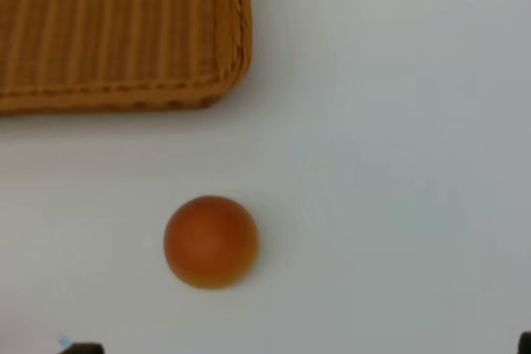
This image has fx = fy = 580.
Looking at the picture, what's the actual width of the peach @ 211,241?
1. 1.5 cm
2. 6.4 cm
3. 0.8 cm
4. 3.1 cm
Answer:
2
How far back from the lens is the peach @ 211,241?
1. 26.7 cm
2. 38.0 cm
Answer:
2
